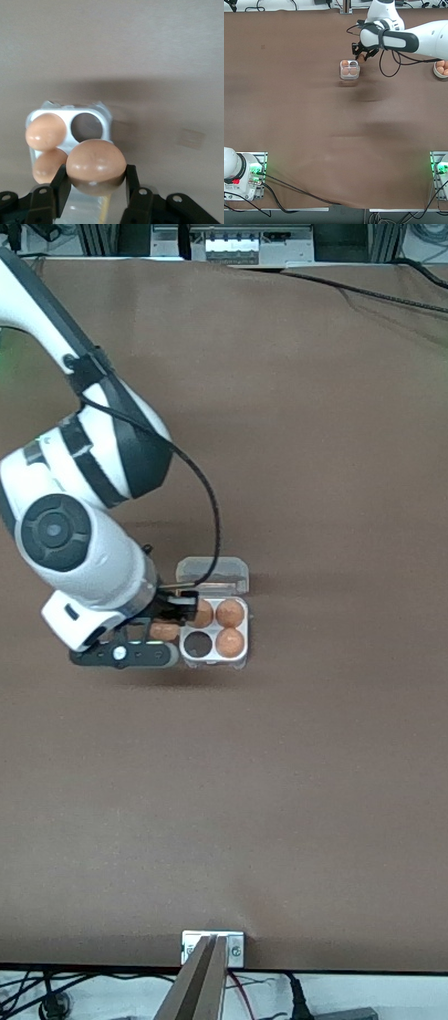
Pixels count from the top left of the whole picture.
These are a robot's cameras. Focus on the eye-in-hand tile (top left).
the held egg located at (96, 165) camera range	0.133 metres
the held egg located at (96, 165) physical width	0.044 metres
